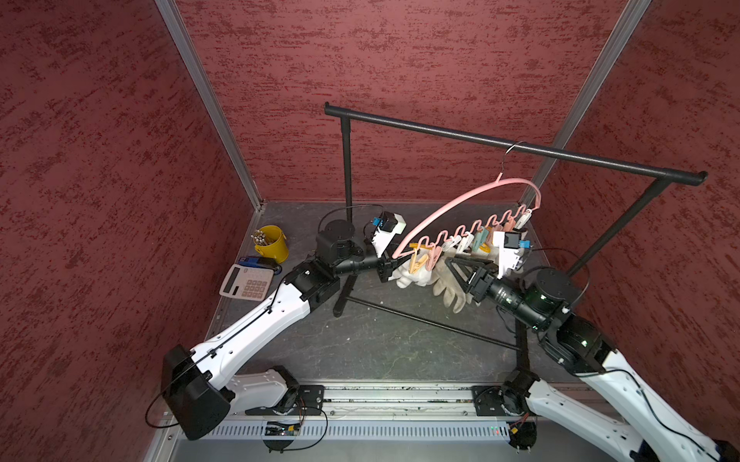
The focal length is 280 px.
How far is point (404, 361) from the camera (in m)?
0.823
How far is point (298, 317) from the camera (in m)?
0.501
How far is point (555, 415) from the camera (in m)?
0.589
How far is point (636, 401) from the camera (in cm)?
41.7
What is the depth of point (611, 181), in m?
0.811
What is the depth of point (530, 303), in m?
0.469
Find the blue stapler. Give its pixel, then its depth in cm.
(268, 263), 97.5 cm
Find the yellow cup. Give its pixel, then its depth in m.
(271, 242), 0.948 m
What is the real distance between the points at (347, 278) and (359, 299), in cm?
8.7
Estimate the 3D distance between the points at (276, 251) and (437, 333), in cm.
59.9
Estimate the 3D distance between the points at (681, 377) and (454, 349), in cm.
50.1
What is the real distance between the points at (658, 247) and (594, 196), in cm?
24.9
